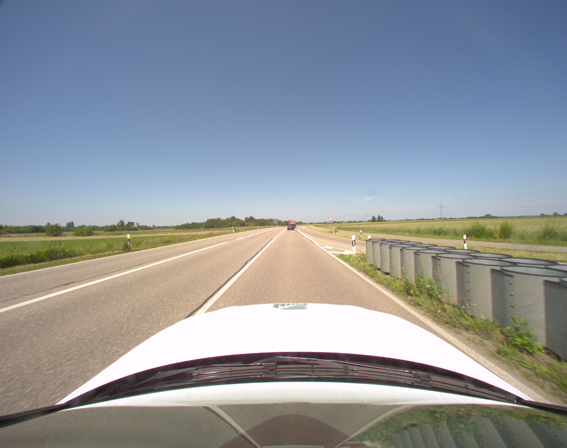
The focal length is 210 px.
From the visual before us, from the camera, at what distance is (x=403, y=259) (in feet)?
16.8

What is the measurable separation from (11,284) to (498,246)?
2203 cm

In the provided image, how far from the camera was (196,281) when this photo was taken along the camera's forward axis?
5716 mm

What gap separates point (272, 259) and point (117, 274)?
542 cm

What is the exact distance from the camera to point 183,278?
20.0 feet

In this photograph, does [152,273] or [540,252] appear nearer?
[152,273]

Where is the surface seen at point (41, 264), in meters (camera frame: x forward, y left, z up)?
(10.20, 11.81, -1.98)

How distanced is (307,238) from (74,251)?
733 inches

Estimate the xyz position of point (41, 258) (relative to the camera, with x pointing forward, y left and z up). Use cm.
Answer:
(1194, 1387, -197)

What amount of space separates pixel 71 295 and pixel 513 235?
956 inches

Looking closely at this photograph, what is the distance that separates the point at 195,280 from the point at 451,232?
2342 cm

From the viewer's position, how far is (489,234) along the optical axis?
17021 mm

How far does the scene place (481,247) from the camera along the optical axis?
13.4 meters

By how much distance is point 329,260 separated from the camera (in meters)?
8.86

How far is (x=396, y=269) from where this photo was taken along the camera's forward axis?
553 cm

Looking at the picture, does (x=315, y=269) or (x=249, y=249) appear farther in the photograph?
(x=249, y=249)

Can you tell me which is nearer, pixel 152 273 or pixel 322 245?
pixel 152 273

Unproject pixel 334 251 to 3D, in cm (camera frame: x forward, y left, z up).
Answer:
(1175, -259, -155)

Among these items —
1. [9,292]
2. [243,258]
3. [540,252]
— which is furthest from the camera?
[540,252]

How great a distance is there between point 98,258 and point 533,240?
26369mm

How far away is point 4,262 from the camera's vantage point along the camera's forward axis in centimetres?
1045

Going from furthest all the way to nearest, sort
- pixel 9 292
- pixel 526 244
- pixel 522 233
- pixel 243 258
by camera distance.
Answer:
pixel 522 233
pixel 526 244
pixel 243 258
pixel 9 292

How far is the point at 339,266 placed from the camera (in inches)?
298
